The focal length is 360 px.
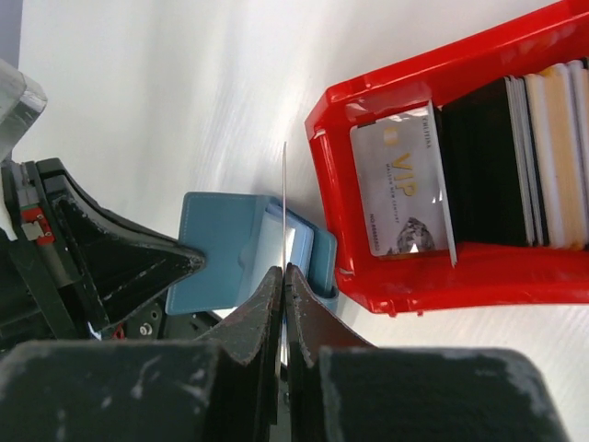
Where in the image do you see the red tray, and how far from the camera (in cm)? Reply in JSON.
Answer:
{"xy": [414, 275], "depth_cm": 19.9}

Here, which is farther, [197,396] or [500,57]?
[500,57]

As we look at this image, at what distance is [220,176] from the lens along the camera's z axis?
1.076ft

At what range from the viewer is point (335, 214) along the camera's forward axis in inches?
9.23

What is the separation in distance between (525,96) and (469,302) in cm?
10.1

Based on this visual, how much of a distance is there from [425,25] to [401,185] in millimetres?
104

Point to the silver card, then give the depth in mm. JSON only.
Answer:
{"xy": [400, 189], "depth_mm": 229}

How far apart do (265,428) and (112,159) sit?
0.404 m

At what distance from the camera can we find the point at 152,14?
344 mm

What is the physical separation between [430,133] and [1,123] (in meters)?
0.212

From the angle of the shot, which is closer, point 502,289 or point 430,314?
point 502,289

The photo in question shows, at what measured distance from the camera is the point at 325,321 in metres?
0.089

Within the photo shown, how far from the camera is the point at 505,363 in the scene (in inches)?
1.31

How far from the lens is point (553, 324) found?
21.6 centimetres

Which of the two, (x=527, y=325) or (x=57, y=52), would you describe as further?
(x=57, y=52)

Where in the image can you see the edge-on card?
[284,184]

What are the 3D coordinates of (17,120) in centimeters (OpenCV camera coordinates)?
(-12.0, -4.5, 15.5)

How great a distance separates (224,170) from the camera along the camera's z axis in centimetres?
32.5

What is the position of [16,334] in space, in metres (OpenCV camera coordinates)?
(-0.151, 0.060, 0.194)

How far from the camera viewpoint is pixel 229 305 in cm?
30.0
